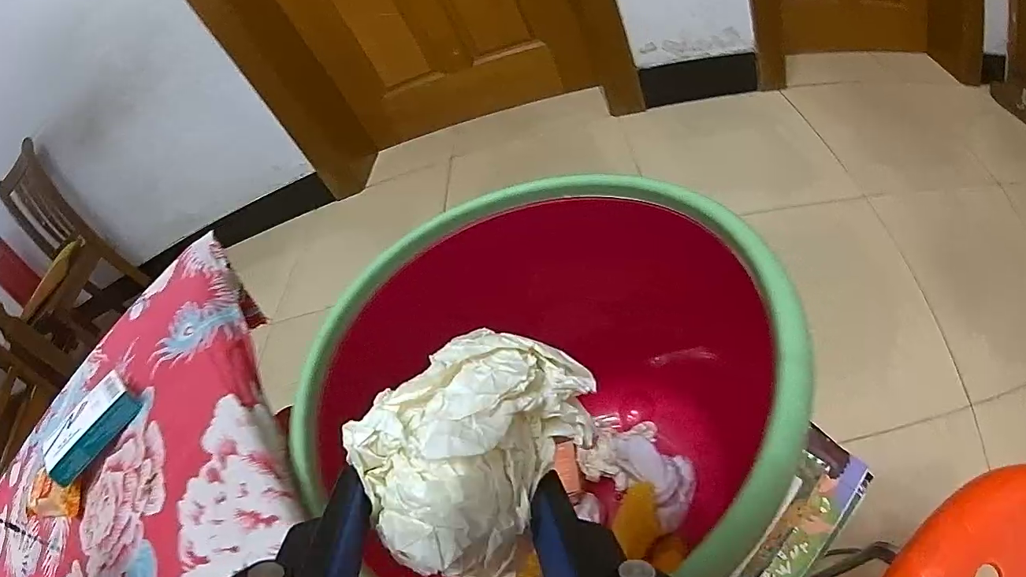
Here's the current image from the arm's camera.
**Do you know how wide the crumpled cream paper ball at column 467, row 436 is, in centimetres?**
Somewhere near 4.4 cm.

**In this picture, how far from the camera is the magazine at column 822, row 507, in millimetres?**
It's 303 mm away.

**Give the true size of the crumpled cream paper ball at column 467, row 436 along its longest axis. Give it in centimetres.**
Roughly 6.4 cm.

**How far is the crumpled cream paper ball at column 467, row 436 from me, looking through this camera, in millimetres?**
That's 106 mm.

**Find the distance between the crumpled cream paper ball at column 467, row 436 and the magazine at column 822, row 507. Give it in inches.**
Estimated: 15.1 in.

